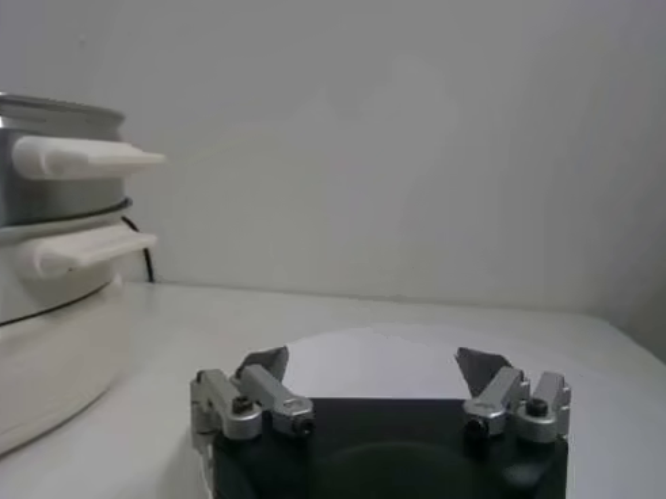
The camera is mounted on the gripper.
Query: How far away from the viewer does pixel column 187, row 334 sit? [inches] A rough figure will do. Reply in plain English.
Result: The estimated depth of pixel column 187, row 334 from the camera is 19 inches.
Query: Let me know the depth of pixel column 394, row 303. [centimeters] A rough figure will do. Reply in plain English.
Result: Pixel column 394, row 303 lies at roughly 61 centimeters from the camera.
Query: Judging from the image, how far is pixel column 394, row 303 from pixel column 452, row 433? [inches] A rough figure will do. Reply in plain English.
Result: The estimated distance from pixel column 452, row 433 to pixel column 394, row 303 is 19 inches.
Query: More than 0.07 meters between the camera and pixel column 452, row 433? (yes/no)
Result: yes
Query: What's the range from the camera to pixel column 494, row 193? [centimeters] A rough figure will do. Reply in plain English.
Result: Looking through the camera, pixel column 494, row 193 is about 57 centimeters away.
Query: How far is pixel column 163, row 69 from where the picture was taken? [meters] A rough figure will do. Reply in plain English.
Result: The estimated depth of pixel column 163, row 69 from the camera is 0.60 meters.
